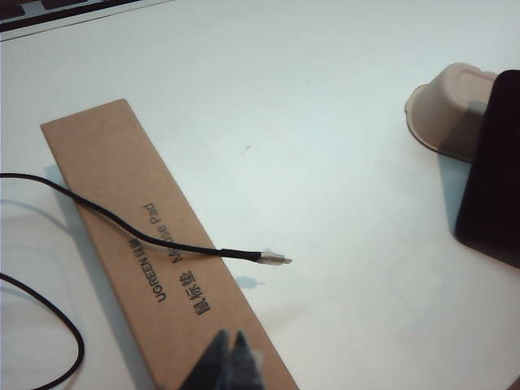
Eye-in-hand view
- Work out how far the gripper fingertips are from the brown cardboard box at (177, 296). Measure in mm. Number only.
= 140
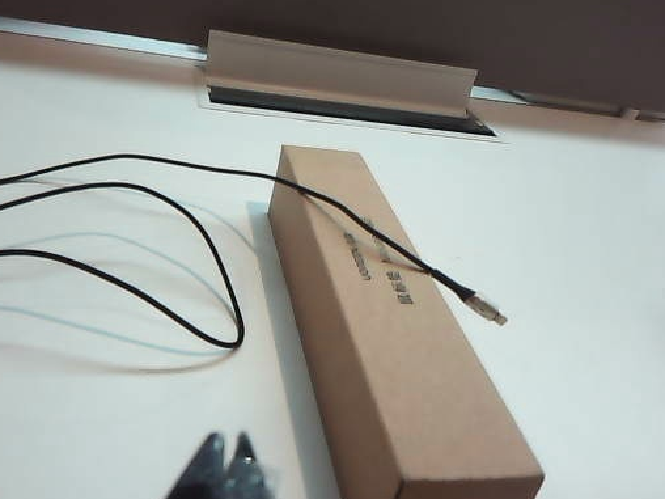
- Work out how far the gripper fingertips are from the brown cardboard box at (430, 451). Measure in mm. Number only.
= 178
